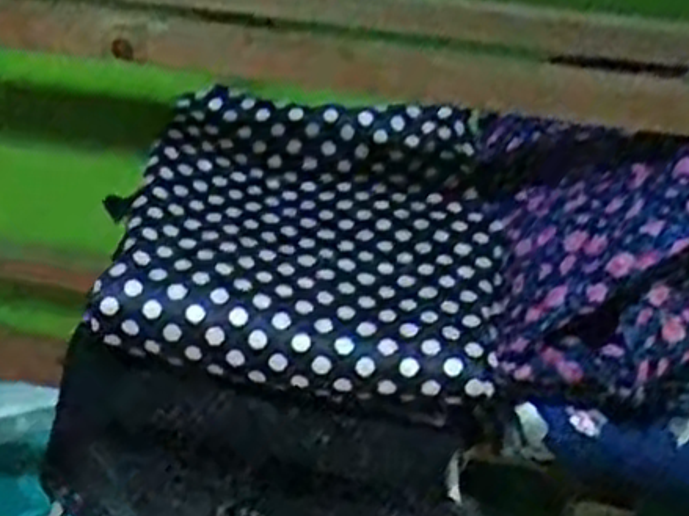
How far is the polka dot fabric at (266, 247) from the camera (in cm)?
70.7
